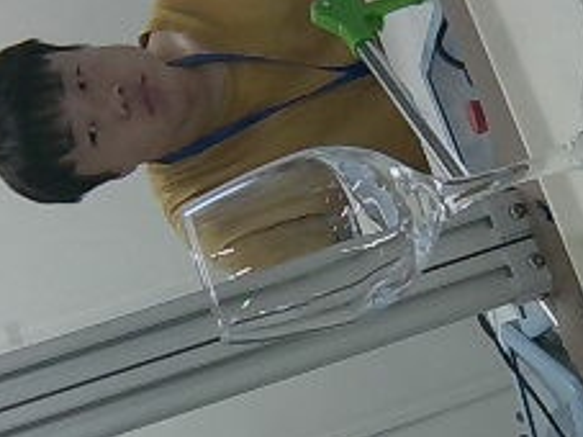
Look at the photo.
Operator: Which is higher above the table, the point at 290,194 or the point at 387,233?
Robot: the point at 290,194
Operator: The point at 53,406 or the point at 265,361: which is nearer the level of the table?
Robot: the point at 265,361
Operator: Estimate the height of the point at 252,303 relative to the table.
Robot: 0.181 m
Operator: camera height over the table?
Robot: 0.197 m
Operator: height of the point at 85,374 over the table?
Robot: 0.276 m
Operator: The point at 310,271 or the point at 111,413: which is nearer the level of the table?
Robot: the point at 310,271
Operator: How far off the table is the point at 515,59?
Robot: 0.000 m
